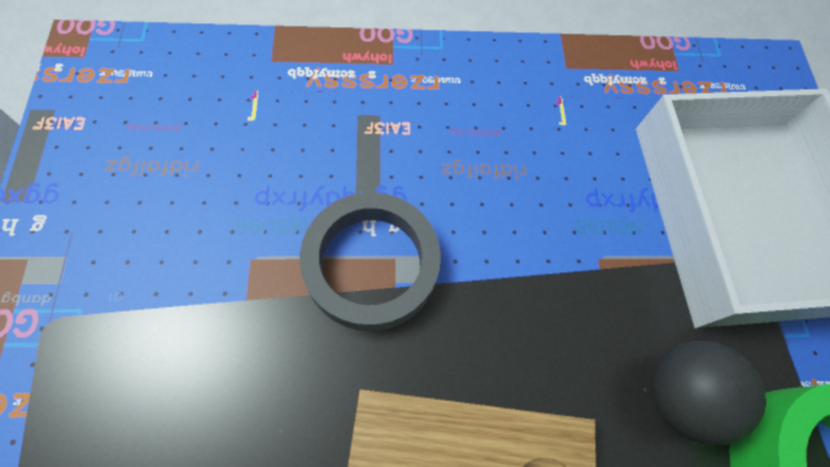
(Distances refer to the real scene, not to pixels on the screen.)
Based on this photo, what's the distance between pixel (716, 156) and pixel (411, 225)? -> 0.28 m
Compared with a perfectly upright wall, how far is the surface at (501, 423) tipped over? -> 90°
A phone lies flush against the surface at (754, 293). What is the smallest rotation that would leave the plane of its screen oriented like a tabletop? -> 0°
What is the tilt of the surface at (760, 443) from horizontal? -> 90°
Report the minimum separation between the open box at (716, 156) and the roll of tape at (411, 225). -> 0.19 m
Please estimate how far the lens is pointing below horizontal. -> 68°
